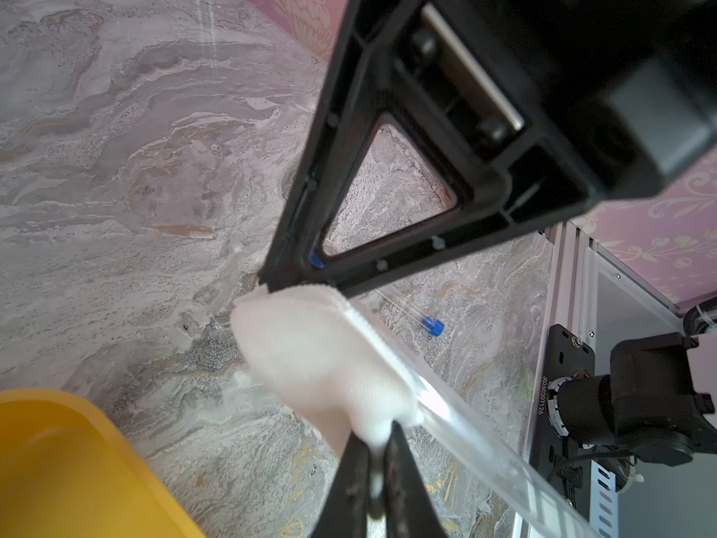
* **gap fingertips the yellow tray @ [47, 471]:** 24 centimeters.
